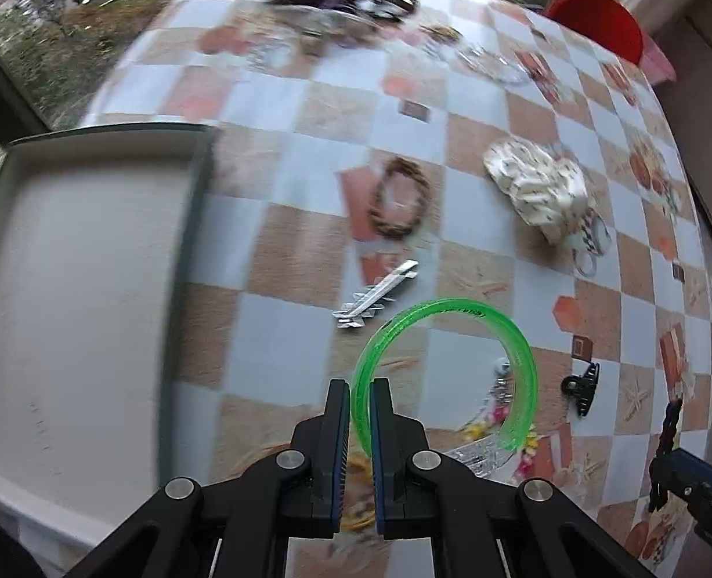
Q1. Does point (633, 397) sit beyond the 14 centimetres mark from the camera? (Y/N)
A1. Y

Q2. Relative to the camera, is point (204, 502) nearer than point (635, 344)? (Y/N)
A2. Y

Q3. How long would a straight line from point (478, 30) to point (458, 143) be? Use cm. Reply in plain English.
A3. Just about 21.8 centimetres.

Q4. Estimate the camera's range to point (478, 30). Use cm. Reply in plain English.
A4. It's 34.4 centimetres away.

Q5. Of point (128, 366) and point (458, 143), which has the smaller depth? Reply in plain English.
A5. Point (128, 366), by the look of it.

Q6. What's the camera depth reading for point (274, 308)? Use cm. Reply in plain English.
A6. Maybe 22.7 centimetres.

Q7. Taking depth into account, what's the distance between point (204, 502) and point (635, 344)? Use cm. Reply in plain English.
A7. approx 35.9 centimetres

